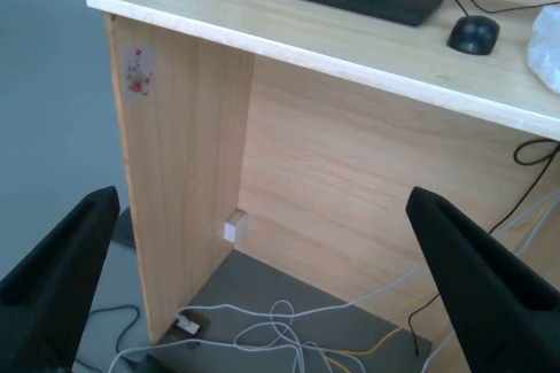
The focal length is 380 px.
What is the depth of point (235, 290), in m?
1.262
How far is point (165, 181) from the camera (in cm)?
80.5
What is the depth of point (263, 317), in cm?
120.0
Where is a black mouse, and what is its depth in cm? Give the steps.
Location: (474, 35)
Edges: (453, 27), (495, 41)
Span in pixels = √((495 - 453)² + (41 - 27)²) = 44 px
True span ≈ 5.0 cm
Depth = focal length · true span / span in pixels = 380 · 5.0 / 44 = 43.2 cm
